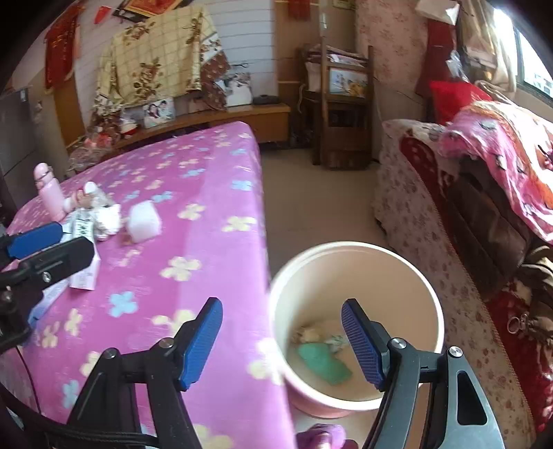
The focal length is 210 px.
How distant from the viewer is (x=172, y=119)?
1238 mm

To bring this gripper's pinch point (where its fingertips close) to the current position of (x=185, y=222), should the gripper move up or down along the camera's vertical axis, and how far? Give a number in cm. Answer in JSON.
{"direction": "up", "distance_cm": 6.5}

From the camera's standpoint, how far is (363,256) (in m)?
0.349

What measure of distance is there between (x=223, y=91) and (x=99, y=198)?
1417 millimetres

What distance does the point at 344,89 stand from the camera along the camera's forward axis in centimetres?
105.1

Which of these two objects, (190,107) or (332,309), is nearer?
(332,309)

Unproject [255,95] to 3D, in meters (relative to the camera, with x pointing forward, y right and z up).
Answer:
(1.369, -0.195, 1.163)

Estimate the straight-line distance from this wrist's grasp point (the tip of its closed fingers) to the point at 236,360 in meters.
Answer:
0.068

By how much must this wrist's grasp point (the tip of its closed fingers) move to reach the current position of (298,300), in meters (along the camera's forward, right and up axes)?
(0.262, 0.034, -0.070)

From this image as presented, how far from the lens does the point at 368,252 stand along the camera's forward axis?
344 millimetres

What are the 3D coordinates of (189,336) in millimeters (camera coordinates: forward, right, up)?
(79, -38, -40)

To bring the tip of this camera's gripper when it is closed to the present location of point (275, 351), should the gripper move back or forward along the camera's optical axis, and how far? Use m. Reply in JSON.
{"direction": "forward", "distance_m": 0.029}

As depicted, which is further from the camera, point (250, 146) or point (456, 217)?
point (250, 146)

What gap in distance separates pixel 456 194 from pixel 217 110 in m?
1.530

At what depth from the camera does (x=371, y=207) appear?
40.48 inches

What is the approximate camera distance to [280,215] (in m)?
1.016

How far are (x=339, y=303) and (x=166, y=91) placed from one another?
172.5 cm

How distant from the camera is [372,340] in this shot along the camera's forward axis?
0.246 feet

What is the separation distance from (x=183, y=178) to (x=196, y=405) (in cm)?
38.5

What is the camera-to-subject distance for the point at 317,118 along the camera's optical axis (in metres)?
1.176

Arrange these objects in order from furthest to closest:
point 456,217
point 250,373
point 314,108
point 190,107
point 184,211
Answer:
1. point 190,107
2. point 314,108
3. point 456,217
4. point 184,211
5. point 250,373

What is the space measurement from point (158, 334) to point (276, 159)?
1512 mm

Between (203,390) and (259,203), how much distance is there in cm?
26.5

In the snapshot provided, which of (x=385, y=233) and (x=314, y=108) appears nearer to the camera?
(x=385, y=233)

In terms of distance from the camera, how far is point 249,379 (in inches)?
5.35

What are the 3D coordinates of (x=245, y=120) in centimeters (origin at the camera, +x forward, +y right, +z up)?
(124.3, -22.9, 82.8)

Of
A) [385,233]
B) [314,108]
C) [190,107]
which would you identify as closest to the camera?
[385,233]
